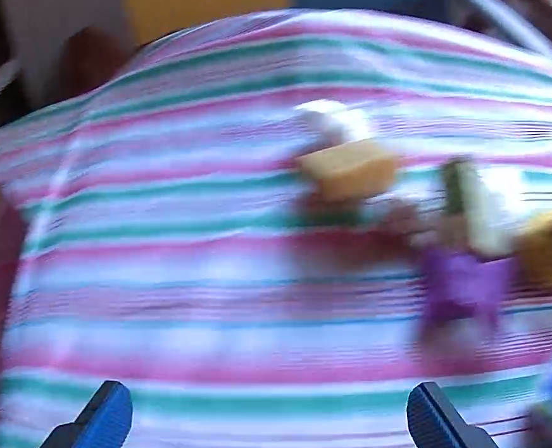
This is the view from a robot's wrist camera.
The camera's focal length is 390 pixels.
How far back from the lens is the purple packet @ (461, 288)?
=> 0.210 meters
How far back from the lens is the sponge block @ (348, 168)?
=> 0.259 meters
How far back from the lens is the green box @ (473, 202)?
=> 0.227 meters
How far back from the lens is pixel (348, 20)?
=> 0.405 meters
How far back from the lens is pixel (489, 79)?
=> 0.381 meters
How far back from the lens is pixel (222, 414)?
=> 0.202 meters
